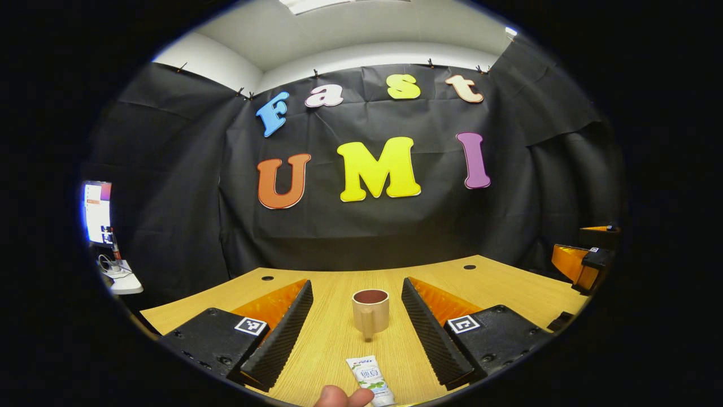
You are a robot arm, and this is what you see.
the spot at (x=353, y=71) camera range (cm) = 81
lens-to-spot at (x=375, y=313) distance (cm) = 28
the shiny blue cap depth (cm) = shiny blue cap not visible
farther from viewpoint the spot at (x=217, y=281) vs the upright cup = spot at (x=217, y=281)
